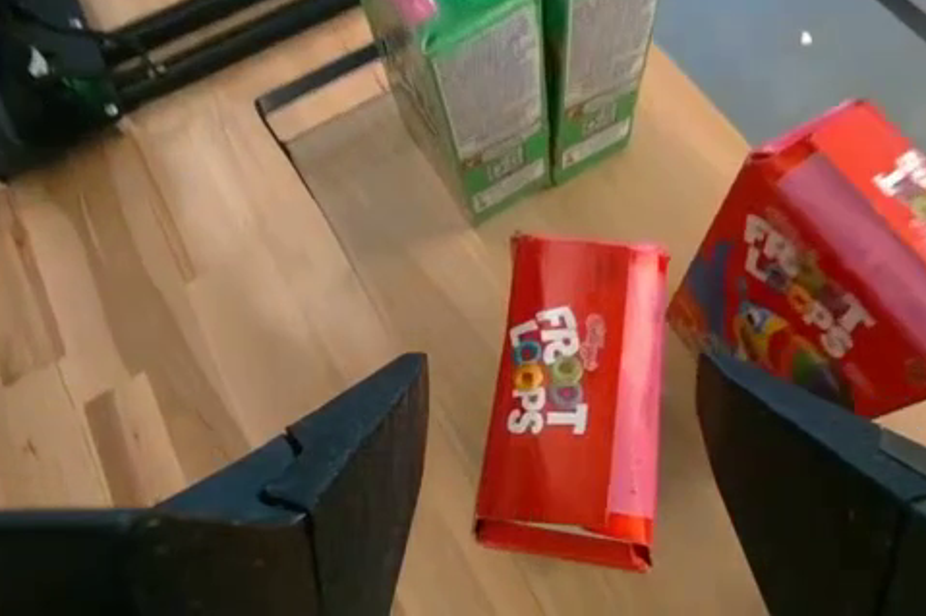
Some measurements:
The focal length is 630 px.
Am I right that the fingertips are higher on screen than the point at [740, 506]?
yep
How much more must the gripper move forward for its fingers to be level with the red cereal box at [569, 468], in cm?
1.1
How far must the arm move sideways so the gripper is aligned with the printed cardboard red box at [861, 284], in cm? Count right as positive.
7.5
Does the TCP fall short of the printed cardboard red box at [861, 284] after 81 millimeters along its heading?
nope
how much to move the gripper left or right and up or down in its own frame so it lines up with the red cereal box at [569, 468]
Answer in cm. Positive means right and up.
0.1, -2.8
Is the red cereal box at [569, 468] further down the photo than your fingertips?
yep
